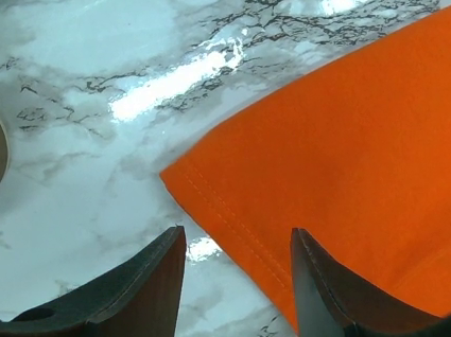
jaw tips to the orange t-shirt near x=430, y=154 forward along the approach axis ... 7.8 centimeters
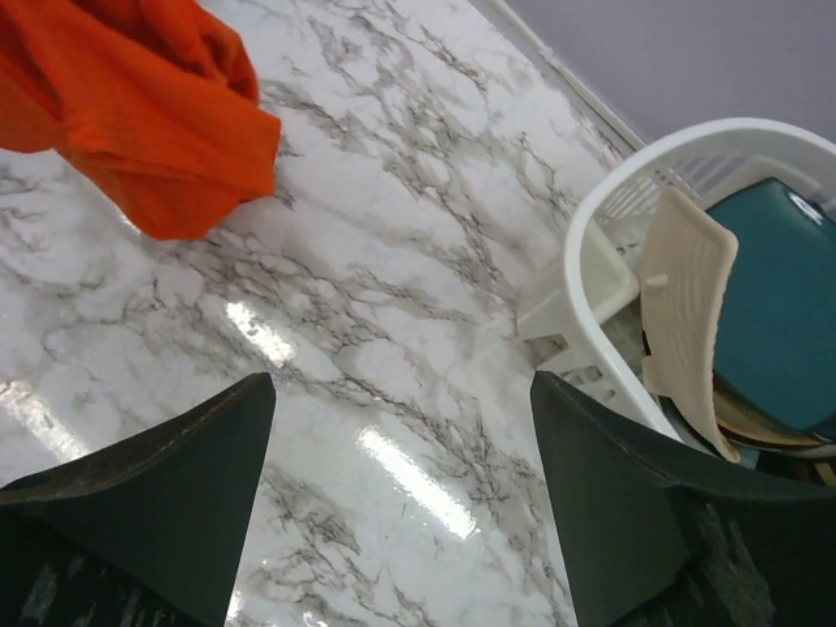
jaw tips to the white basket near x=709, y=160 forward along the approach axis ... 30.1 centimeters
